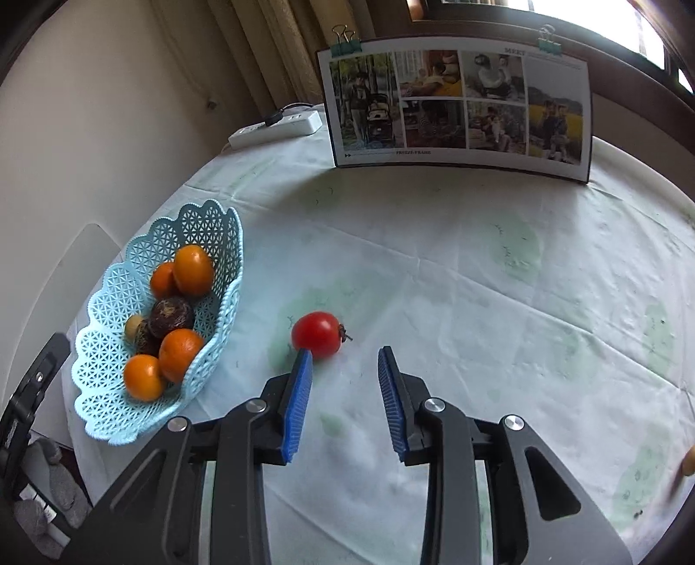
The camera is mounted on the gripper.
3D dist the spot at pixel (395, 389) to the spot at pixel (188, 331): 14.4 cm.
distance from camera to the spot at pixel (426, 343): 14.6 cm.
depth reading for the spot at pixel (135, 263): 22.1 cm.
sensor-to-spot at pixel (528, 182) distance: 20.3 cm.
lens-to-spot at pixel (188, 331) distance: 15.6 cm.
depth offset the spot at pixel (234, 154) relative to the spot at pixel (441, 260): 24.2 cm.
real distance the spot at pixel (234, 154) to the spot at pixel (528, 182): 46.4 cm.
